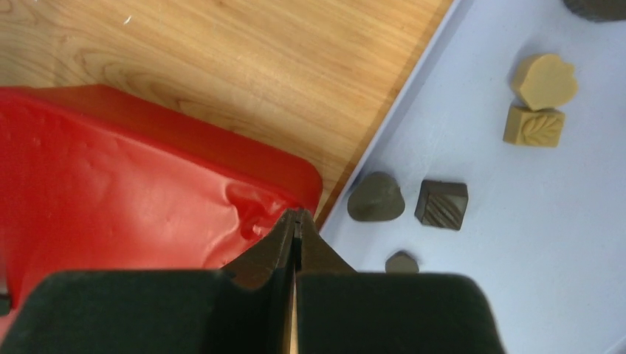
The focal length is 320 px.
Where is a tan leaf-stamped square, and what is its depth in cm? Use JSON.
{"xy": [533, 128], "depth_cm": 16.4}
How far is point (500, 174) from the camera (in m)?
0.19
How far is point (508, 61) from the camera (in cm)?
16.9
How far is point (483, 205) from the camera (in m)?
0.20
